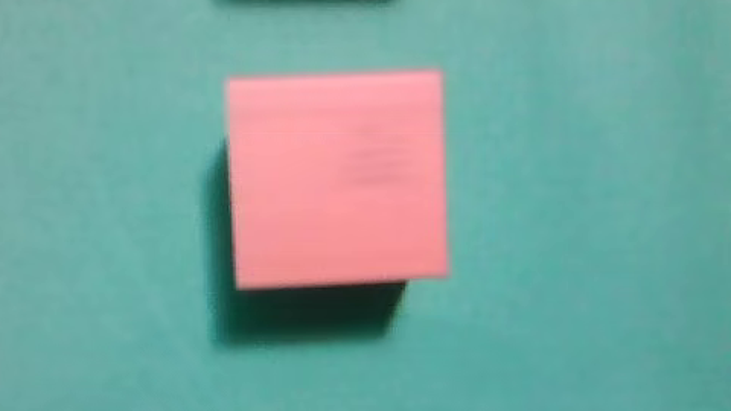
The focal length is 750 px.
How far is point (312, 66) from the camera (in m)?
0.132
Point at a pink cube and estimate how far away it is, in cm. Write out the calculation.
Pixel: (335, 156)
Edges: (230, 184), (443, 175)
Size in the image = √((443 - 230)² + (184 - 175)²) = 213 px
Actual size ≈ 2.9 cm
Depth = focal length · actual size / size in the image = 750 · 2.9 / 213 = 10.2 cm
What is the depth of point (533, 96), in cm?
13.5
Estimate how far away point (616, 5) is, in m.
0.135
